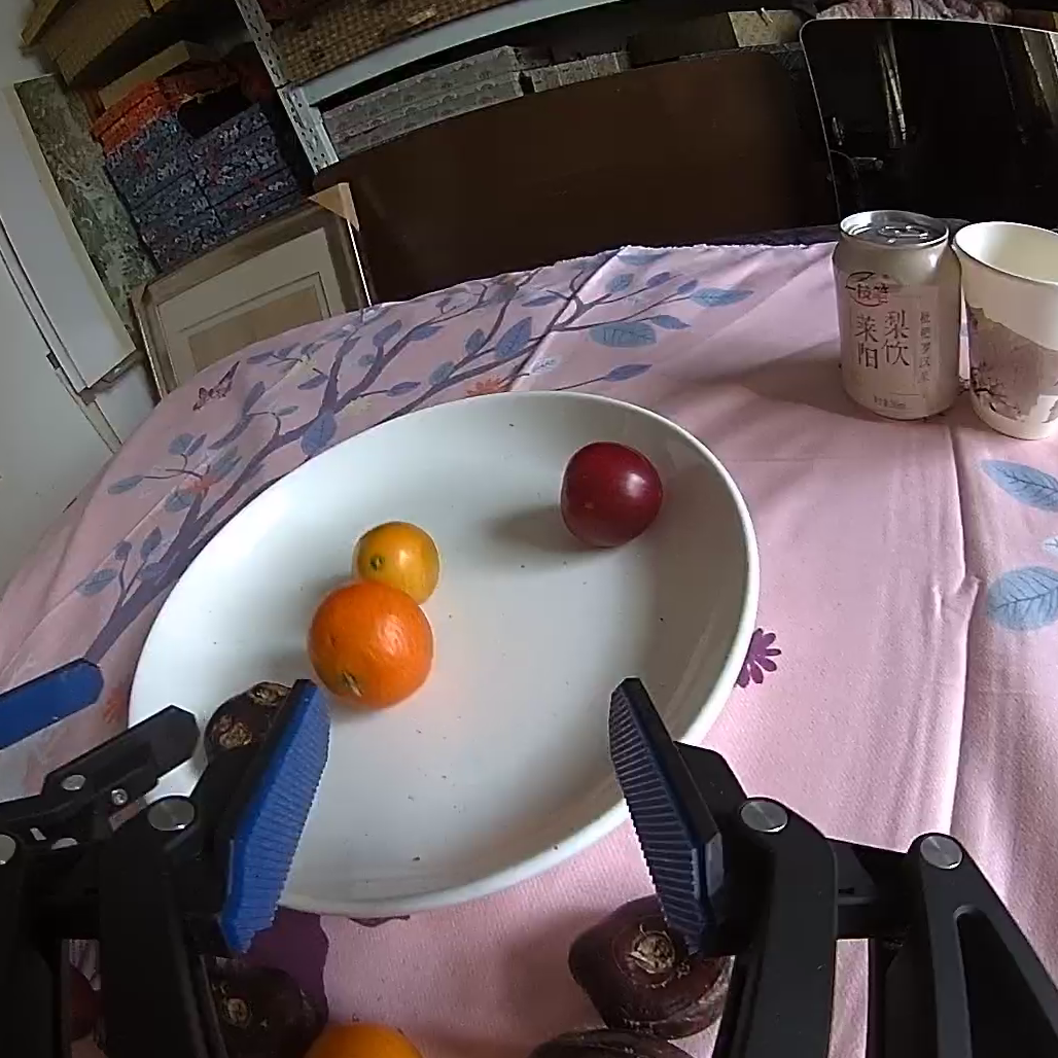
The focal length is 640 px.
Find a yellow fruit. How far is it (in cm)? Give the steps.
Pixel: (395, 553)
Edges: (359, 541), (438, 572)
Apparent span = sqrt((438 - 359)^2 + (572 - 541)^2) = 85 px
Actual span ≈ 3.5 cm
Depth = focal length * actual span / apparent span = 640 * 3.5 / 85 = 26.4 cm
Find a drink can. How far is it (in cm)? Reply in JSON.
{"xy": [892, 260], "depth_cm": 20.7}
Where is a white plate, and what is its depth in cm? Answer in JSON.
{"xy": [453, 795], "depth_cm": 19.2}
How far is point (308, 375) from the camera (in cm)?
53.2
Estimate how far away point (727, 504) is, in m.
0.212
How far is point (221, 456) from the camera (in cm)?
48.5
